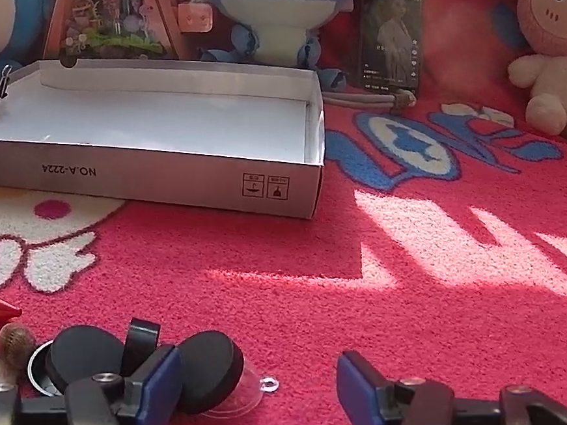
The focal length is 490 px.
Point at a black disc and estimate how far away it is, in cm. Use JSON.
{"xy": [212, 360], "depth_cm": 15.2}
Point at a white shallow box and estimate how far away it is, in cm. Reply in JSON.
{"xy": [172, 131], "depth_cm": 37.9}
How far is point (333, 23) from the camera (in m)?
0.530
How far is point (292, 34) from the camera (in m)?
0.479
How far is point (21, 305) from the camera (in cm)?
20.4
